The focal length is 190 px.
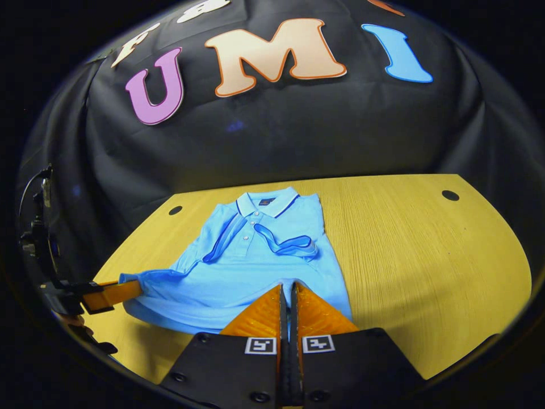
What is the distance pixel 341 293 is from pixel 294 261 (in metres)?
0.100

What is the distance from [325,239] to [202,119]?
49.1cm

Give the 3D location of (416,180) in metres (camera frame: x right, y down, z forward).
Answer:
(0.414, -0.084, 0.400)

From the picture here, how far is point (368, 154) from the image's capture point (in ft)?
1.478

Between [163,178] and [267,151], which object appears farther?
[163,178]

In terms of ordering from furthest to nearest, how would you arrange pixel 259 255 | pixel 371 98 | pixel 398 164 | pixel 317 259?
pixel 398 164 → pixel 371 98 → pixel 259 255 → pixel 317 259

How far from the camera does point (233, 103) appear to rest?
1.376 ft

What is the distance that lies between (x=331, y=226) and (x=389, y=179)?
0.901ft

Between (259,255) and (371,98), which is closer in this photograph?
(259,255)

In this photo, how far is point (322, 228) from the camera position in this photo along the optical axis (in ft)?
1.095

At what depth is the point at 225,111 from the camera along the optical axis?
17.19 inches

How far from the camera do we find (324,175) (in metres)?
0.523

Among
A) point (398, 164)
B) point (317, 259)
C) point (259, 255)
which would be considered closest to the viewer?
point (317, 259)

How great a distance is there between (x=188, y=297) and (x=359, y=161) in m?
0.557

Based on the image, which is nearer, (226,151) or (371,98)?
(371,98)

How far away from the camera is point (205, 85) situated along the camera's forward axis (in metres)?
0.382

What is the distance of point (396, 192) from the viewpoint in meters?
0.378

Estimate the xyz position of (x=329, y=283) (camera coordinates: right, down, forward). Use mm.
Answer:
(80, 129, 230)

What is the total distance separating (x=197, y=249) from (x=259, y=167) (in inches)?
12.80

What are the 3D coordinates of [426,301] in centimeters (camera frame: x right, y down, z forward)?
(20.8, 15.3, 14.5)

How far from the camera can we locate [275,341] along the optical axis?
0.197 ft

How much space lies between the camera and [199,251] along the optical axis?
0.340 metres

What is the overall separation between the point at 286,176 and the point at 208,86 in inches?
15.58
